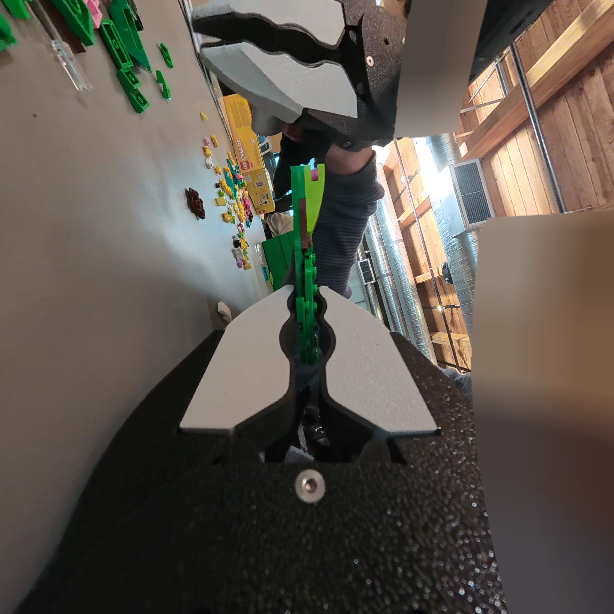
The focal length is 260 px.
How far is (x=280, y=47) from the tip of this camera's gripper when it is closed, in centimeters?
14.4

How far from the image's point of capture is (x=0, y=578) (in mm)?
41

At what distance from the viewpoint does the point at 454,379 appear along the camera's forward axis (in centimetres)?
41.9

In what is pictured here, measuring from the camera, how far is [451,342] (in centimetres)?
442.2

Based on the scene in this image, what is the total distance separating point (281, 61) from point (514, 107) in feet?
10.95

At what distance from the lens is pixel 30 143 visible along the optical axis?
66 mm

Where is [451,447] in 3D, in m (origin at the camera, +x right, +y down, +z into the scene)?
(0.034, 0.033, 0.060)

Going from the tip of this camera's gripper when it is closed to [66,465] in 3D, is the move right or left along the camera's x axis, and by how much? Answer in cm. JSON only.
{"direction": "left", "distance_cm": 5.1}

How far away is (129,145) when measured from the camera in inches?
4.58

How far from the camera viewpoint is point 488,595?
0.04 m

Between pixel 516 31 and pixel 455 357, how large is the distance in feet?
17.01

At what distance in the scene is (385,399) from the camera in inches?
2.78

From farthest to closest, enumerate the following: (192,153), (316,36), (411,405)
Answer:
(192,153), (316,36), (411,405)

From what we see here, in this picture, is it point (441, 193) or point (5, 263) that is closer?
point (5, 263)

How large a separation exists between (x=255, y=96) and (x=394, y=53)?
0.11 meters

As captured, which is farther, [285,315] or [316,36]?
[316,36]

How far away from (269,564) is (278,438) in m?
0.04

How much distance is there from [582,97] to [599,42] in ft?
1.25

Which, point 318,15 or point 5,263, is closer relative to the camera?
point 5,263

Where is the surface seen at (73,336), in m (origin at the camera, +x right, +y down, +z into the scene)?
(-0.058, 0.007, 0.064)

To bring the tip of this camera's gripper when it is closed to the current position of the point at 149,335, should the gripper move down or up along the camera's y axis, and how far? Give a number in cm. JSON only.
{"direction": "down", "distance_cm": 2.0}

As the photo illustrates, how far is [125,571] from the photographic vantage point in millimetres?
40

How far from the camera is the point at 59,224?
0.07 m

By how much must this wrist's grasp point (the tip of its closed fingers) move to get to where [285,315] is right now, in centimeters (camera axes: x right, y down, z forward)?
(-0.9, 1.2, -4.1)

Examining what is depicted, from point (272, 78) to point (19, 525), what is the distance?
0.18 meters

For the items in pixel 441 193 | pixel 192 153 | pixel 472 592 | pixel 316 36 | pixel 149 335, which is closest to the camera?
pixel 472 592

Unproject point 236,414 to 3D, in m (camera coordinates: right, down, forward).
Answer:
(-0.018, 0.028, 0.067)
